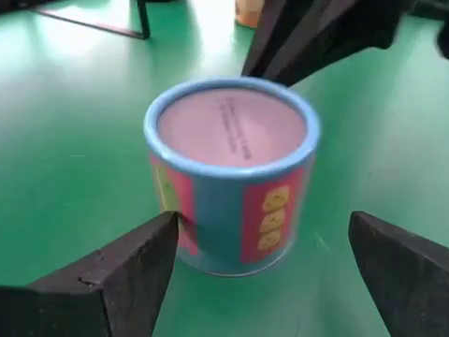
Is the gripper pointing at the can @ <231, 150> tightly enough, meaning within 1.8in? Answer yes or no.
Yes
